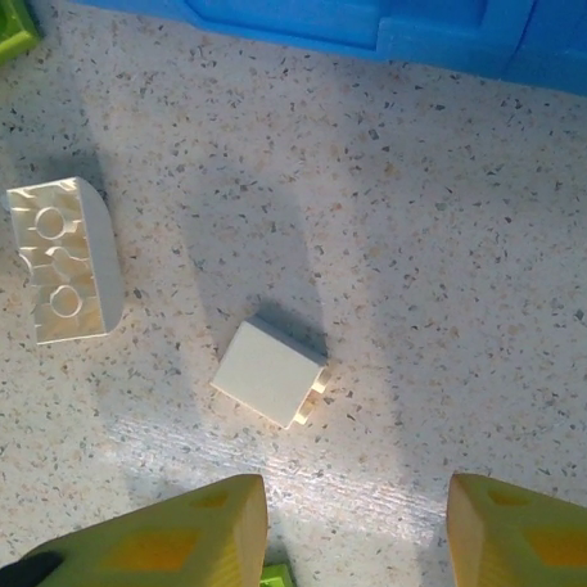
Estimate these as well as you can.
Input: If the small white lego located at [270, 371] is pushed straight away from the longer white lego located at [63, 261], which way does the small white lego located at [270, 371] slide in the image, right or left?
Output: right
Input: If a finger tracing straight across the picture must touch the small white lego located at [270, 371] before the longer white lego located at [63, 261], does it start from the left or right?
Output: right
